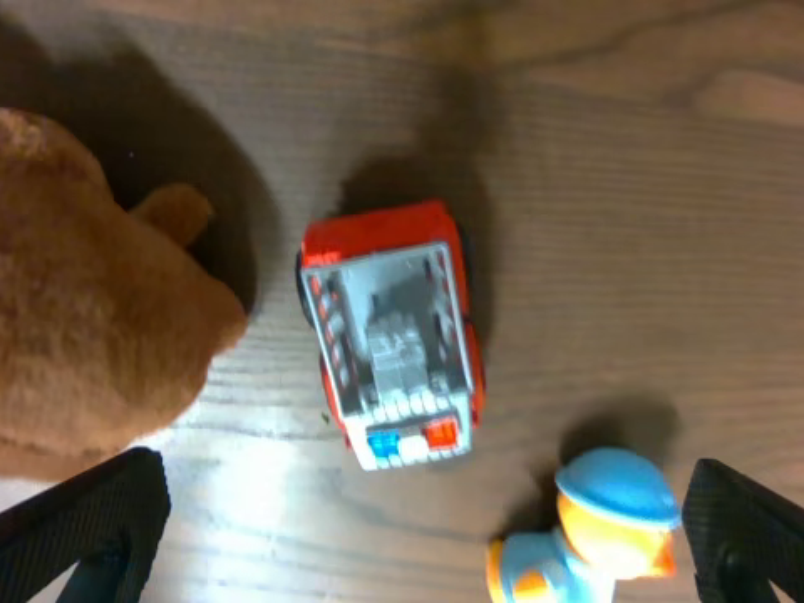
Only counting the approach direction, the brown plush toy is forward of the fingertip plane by 56 mm.
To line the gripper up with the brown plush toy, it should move 95 mm left and 5 mm up.
